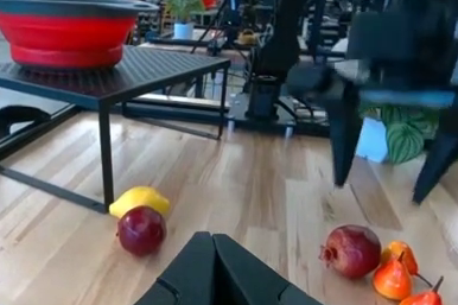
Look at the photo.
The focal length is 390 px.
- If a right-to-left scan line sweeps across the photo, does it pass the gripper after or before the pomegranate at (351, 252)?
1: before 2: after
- 2
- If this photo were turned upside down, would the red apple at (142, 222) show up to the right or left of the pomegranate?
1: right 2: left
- 1
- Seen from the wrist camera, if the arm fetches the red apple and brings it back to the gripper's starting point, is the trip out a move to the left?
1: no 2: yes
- 2
